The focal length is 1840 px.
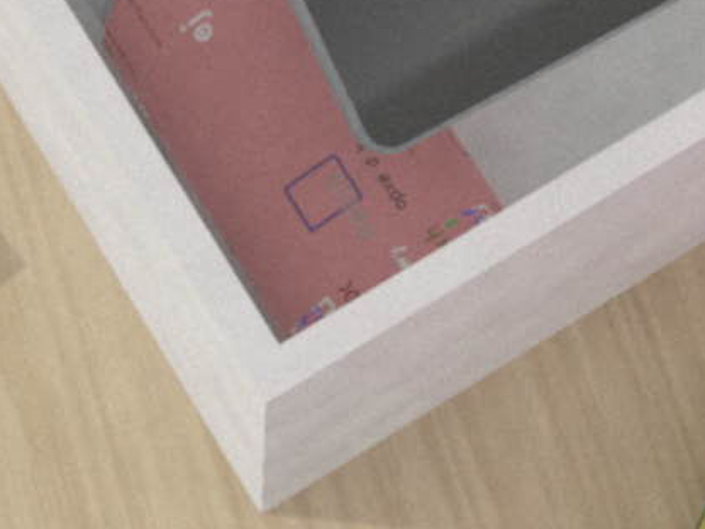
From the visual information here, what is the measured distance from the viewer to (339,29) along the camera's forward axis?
1.584 feet

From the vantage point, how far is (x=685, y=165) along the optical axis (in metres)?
0.444

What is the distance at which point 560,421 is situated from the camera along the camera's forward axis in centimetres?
62.6

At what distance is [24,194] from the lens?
2.085 ft

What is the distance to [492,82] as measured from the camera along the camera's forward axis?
0.498 m

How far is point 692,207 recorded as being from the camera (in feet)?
1.747

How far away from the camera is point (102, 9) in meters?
0.596

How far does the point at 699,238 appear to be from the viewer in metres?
0.625

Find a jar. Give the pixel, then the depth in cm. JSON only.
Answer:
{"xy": [266, 107], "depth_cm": 56.1}
